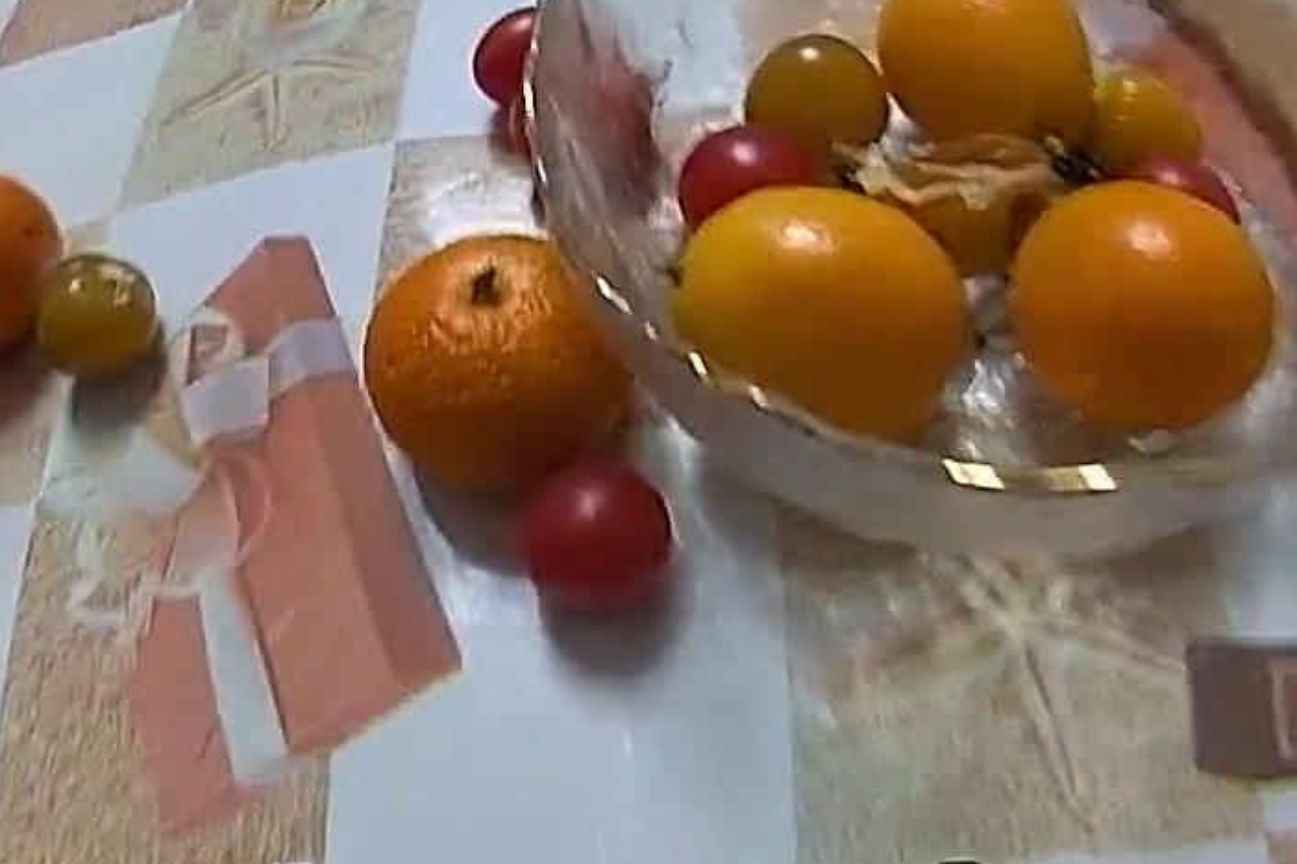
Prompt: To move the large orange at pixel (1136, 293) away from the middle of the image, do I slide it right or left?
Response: right

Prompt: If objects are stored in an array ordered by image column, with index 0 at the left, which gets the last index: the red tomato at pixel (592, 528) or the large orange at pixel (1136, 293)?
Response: the large orange

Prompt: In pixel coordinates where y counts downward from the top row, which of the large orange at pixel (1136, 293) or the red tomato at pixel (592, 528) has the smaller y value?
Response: the large orange

